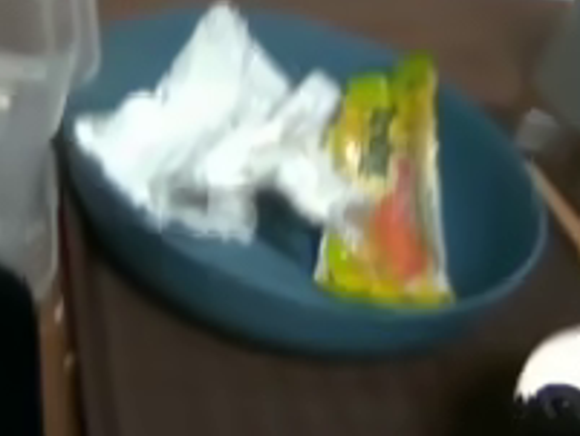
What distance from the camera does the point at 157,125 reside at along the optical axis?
437 mm

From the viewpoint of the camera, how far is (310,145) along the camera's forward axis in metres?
0.42

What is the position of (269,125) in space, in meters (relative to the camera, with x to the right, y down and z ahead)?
(-0.010, -0.042, 0.432)

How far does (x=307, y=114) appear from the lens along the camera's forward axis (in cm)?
46.2

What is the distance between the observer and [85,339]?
34.4 cm

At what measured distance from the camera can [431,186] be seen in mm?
436

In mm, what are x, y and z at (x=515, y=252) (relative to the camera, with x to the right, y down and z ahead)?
(85, 12, 399)

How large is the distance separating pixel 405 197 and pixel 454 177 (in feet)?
0.11

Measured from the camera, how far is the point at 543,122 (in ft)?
1.82

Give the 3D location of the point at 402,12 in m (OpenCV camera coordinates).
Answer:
(0.074, -0.139, 0.654)

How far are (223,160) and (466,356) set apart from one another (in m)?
0.12

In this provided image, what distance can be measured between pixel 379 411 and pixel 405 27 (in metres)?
0.34

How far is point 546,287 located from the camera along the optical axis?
464 mm

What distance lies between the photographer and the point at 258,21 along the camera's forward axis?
18.69 inches

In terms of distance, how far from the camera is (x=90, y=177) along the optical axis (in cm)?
35.9
